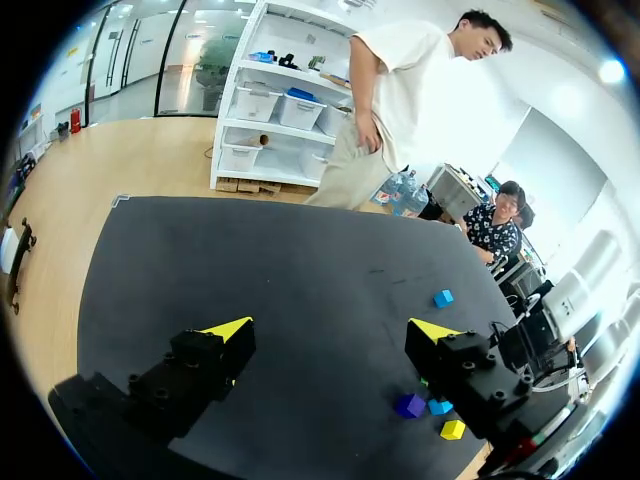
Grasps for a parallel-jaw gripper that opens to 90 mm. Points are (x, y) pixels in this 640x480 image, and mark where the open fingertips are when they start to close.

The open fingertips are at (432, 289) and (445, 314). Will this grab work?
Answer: Yes

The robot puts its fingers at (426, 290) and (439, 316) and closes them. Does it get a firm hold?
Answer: No

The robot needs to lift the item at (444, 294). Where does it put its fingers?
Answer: [[434, 287], [447, 315]]

